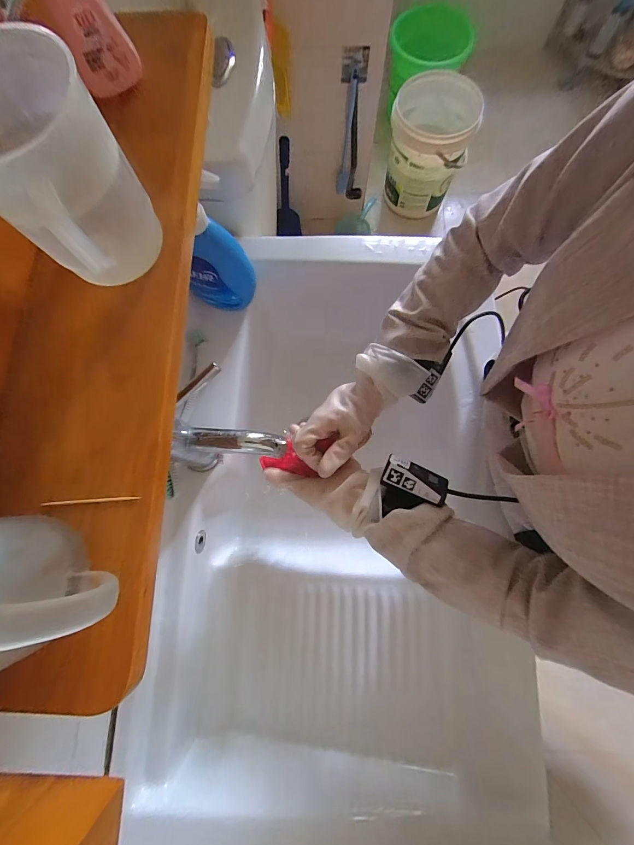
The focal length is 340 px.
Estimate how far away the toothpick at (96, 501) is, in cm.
21.4
